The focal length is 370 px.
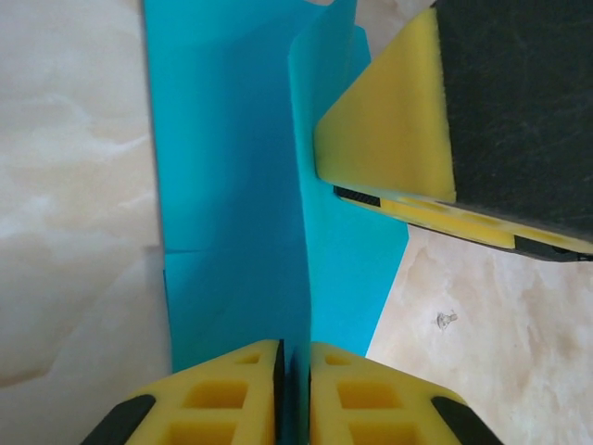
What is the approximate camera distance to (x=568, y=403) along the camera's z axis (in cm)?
19.6

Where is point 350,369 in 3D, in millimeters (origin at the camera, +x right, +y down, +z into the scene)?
(12, 29, 74)

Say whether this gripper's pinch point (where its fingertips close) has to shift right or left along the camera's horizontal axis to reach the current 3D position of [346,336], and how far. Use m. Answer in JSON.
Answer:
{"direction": "right", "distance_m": 0.017}

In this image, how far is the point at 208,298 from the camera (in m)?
0.096

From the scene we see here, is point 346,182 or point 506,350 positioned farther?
point 506,350

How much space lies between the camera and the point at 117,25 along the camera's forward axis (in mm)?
98

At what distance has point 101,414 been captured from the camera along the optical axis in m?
0.077

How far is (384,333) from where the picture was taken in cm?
12.9

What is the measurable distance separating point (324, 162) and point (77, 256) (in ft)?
0.206

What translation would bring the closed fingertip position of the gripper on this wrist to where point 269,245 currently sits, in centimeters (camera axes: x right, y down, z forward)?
(-0.7, -2.8, 1.6)

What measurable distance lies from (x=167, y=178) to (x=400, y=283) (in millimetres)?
94

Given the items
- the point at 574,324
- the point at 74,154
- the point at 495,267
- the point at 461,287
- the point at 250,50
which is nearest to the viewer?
the point at 74,154

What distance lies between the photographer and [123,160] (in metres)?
0.091

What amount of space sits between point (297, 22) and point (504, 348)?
0.562 ft

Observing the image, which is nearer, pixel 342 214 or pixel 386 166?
pixel 386 166

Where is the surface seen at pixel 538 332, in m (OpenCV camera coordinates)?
(0.135, 0.058, 0.195)

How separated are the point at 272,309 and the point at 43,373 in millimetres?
56

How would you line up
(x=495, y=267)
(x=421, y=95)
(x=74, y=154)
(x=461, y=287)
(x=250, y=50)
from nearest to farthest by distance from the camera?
(x=421, y=95) < (x=74, y=154) < (x=250, y=50) < (x=461, y=287) < (x=495, y=267)

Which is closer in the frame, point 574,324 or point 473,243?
point 473,243

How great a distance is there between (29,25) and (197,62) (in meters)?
0.042

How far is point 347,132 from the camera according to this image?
8.2 cm

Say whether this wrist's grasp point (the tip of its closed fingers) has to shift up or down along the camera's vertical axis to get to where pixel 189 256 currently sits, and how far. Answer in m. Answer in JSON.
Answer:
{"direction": "up", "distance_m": 0.026}

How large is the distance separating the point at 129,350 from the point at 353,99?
0.248 feet

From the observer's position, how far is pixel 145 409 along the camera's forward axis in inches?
2.38

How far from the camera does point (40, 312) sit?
75 millimetres

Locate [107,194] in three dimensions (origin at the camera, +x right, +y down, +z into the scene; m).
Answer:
(-0.044, -0.008, 0.087)

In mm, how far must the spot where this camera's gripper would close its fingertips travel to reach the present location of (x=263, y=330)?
13
